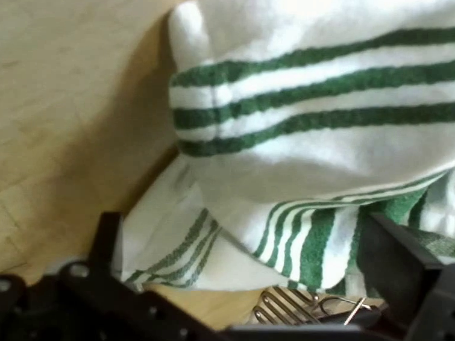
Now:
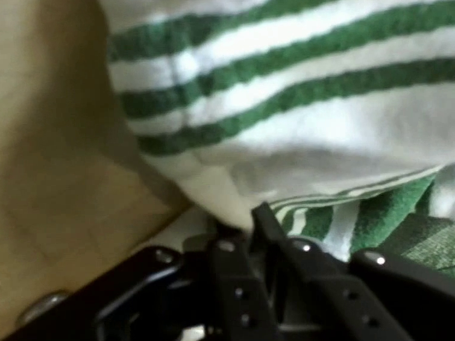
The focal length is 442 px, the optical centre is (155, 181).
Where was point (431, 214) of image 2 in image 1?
[421, 228]
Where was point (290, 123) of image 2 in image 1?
[290, 142]
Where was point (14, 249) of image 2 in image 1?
[89, 215]
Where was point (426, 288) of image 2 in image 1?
on the gripper
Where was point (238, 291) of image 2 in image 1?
on the gripper
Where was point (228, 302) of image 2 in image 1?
on the gripper
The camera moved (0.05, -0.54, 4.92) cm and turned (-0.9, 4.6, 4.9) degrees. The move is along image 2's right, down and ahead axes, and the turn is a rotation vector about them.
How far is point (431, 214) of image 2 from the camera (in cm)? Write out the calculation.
Match in image 1: (421, 228)
Lens distortion: small
With the camera's turn undone = (421, 228) rotated by (0.9, -4.6, -4.9) degrees = (377, 199)
Disparity in x = 377 - 431 = -54 px
Pixels from centre = 377 - 155 = 222 px
Depth = (focal length · move right - pixels from centre · move ahead) / disparity = (442 · 0.05 - 222 · 4.92) / (-54) = (22.1 - 1092.24) / (-54) = -1070.14 / (-54) = 19.8 cm
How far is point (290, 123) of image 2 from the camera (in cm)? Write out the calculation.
Match in image 1: (290, 142)
Lens distortion: small
With the camera's turn undone = (290, 142) rotated by (0.9, -4.6, -4.9) degrees = (248, 126)
Disparity in x = 248 - 290 = -42 px
Pixels from centre = 248 - 155 = 93 px
Depth = (focal length · move right - pixels from centre · move ahead) / disparity = (442 · 0.05 - 93 · 4.92) / (-42) = (22.1 - 457.56) / (-42) = -435.46 / (-42) = 10.4 cm
